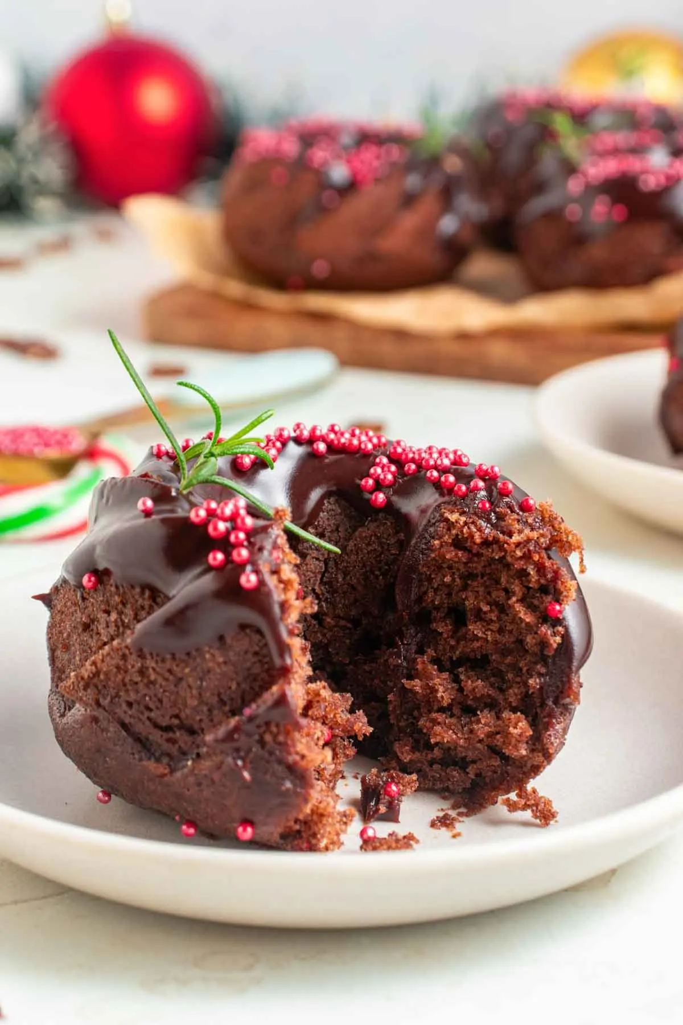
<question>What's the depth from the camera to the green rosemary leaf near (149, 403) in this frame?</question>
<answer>It's about 37.9 cm away.</answer>
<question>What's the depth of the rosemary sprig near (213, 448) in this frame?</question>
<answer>It's about 39.2 cm away.</answer>
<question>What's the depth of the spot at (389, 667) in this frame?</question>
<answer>It's about 42.1 cm away.</answer>
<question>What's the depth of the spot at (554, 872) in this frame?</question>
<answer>It's about 35.2 cm away.</answer>
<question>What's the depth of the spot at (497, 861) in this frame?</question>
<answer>It's about 34.4 cm away.</answer>
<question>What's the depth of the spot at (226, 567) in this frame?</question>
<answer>It's about 36.5 cm away.</answer>
